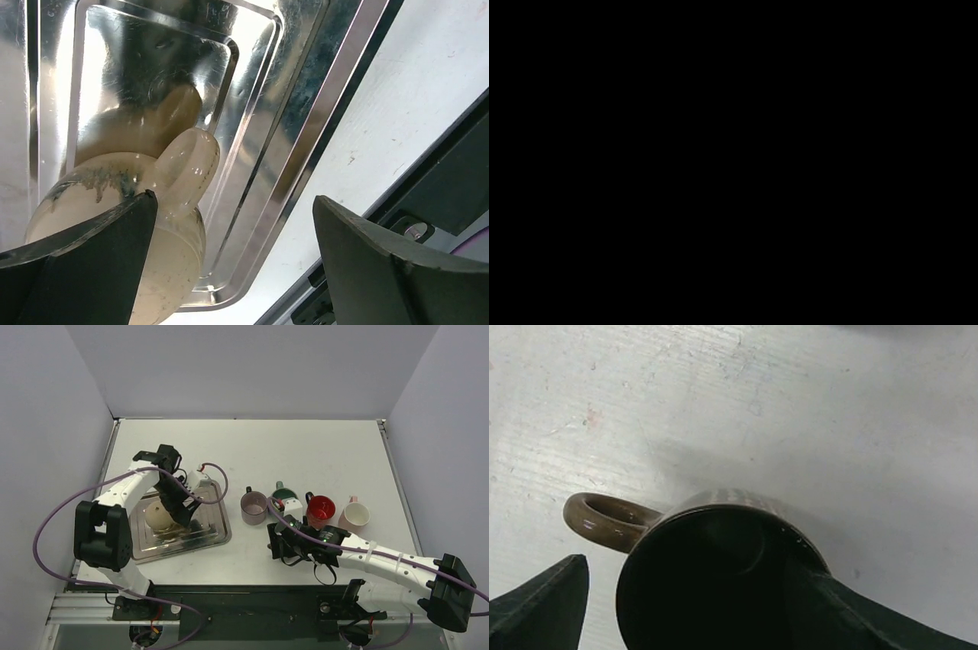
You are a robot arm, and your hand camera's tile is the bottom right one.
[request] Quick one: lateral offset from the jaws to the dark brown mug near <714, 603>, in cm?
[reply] Taken left-right from the claw, the dark brown mug near <714, 603> is located 1 centimetre right.
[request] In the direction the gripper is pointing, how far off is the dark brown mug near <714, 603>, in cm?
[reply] Measured along the approach axis, the fingertips are short of the dark brown mug near <714, 603> by 1 centimetre.
